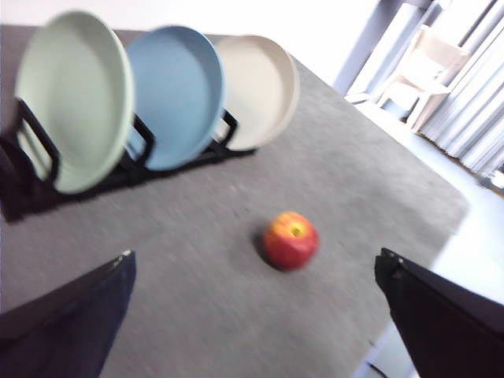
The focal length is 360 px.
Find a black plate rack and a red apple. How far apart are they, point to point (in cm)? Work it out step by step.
Black plate rack: pixel (24, 177), depth ≈ 41.4 cm
Red apple: pixel (290, 240), depth ≈ 45.9 cm
Gap across the image ≈ 32.2 cm
Depth gap = 45.9 - 41.4 = 4.5 cm
Total distance = √(gap across the image² + depth gap²) = √(32.2² + 4.5²) = 32.5 cm
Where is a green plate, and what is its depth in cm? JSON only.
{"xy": [73, 98], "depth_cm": 44.2}
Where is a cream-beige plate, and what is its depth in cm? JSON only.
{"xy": [260, 87], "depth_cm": 62.9}
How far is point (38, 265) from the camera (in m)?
0.374
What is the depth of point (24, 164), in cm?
42.6
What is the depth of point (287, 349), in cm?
41.4
